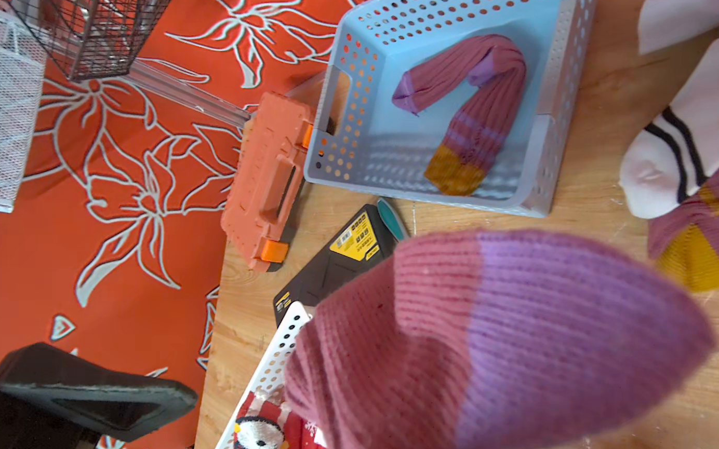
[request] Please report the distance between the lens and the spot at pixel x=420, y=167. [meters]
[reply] 0.428 m
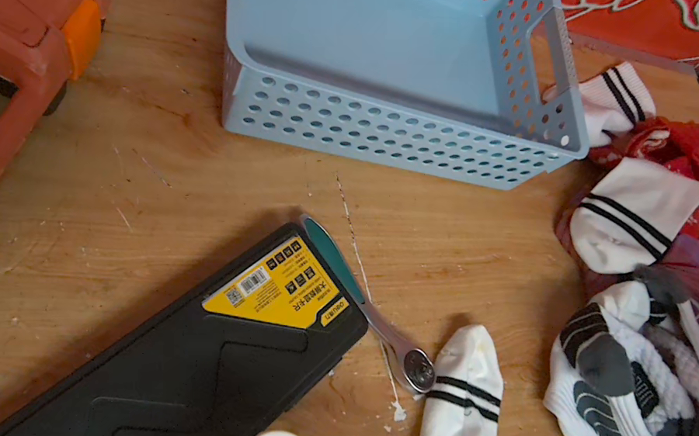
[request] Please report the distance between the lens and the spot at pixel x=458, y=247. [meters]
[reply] 0.440 m
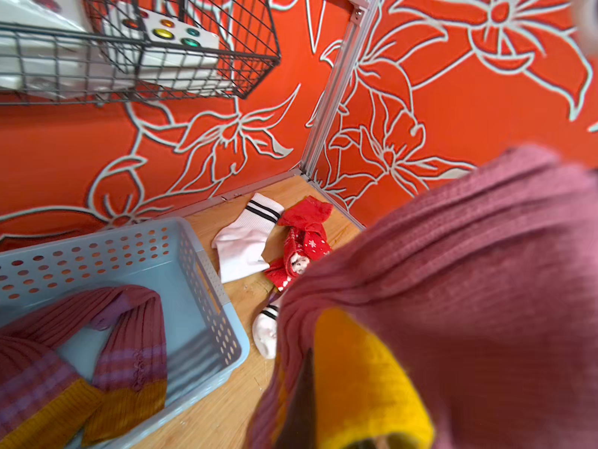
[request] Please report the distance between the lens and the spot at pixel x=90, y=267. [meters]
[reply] 0.343 m
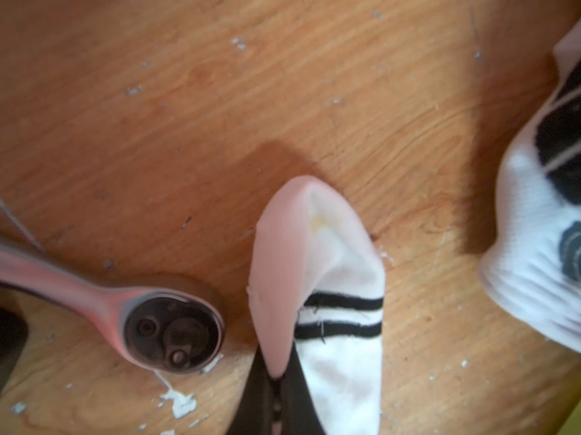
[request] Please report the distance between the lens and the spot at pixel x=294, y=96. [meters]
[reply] 0.083 m
